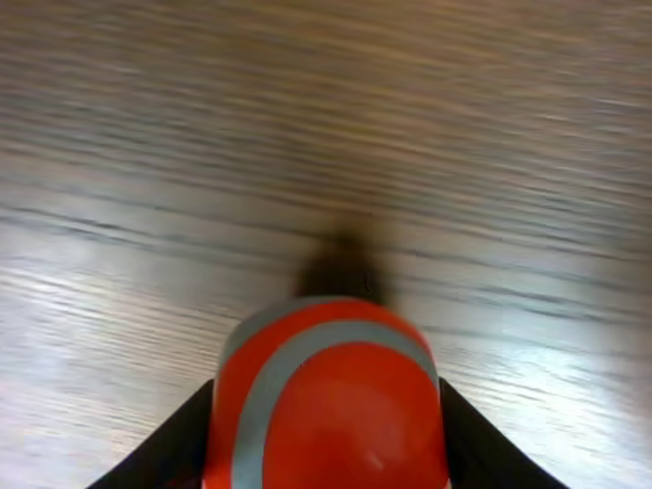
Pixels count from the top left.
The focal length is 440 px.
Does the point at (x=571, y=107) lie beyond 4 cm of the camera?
yes
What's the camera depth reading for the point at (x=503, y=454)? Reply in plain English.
The point at (x=503, y=454) lies at roughly 6.1 cm from the camera.
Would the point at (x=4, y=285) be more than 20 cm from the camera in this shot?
no
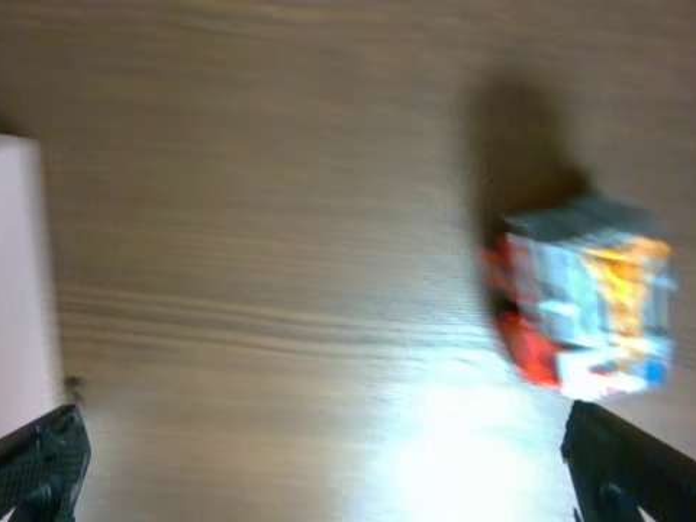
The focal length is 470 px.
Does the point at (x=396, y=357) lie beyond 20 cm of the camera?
yes
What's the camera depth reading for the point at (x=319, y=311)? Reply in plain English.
The point at (x=319, y=311) lies at roughly 26.5 cm from the camera.
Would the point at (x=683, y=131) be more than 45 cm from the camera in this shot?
no
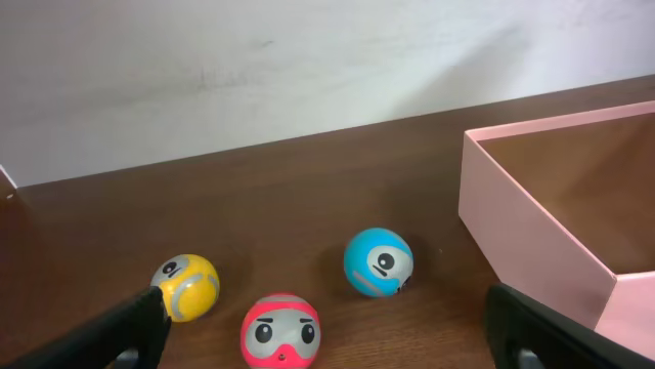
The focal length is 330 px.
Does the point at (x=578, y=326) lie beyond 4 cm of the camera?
yes
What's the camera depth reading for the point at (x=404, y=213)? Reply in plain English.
The point at (x=404, y=213) lies at roughly 38.9 cm from the camera.
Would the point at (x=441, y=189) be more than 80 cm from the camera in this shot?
no
